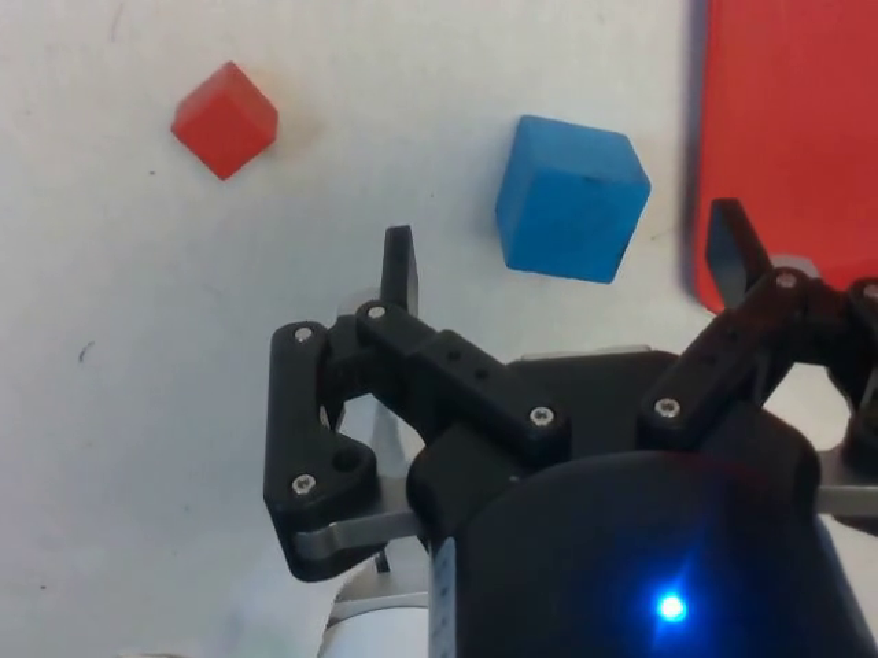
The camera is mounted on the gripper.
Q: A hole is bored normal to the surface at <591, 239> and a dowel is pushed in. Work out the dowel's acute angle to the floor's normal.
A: 2 degrees
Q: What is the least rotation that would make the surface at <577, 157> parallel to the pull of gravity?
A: 0 degrees
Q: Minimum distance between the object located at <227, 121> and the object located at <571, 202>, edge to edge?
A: 98 mm
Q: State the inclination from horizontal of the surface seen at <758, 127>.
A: 1 degree
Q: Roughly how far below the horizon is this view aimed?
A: 52 degrees
